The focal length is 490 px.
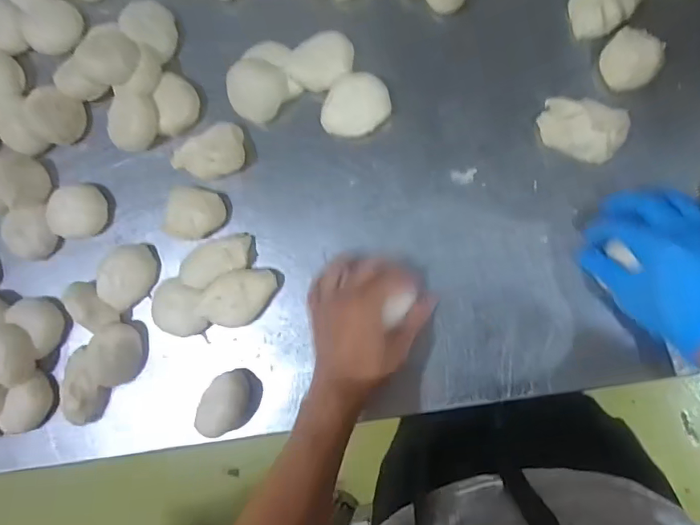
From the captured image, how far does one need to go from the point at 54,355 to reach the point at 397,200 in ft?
1.349

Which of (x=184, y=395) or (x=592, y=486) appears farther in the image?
(x=184, y=395)

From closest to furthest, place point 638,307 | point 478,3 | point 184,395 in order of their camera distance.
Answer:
point 638,307, point 478,3, point 184,395

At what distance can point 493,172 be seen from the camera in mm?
453

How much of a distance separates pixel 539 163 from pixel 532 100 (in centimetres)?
6.2

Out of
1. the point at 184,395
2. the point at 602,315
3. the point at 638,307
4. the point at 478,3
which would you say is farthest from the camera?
the point at 184,395

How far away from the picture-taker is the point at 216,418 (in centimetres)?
48.2

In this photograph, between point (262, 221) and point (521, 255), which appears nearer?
point (521, 255)

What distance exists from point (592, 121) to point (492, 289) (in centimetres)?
17.1

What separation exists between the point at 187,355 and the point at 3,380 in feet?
0.611

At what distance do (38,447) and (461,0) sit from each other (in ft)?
2.079

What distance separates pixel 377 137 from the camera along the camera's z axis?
0.480m

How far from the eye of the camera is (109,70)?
0.518 m

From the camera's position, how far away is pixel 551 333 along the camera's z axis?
0.430 metres

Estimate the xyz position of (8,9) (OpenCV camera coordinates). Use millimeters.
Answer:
(-374, -279, 562)

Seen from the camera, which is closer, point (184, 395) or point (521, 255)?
point (521, 255)

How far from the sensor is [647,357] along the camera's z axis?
0.403 metres

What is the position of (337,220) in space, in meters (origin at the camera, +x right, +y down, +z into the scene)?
(-0.012, -0.043, 0.494)

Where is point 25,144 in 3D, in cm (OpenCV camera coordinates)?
(-35.1, -12.9, 55.3)

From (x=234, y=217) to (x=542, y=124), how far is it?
316mm

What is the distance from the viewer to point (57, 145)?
0.556 metres

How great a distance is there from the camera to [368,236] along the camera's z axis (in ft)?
1.591

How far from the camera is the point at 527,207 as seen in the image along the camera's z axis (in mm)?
445
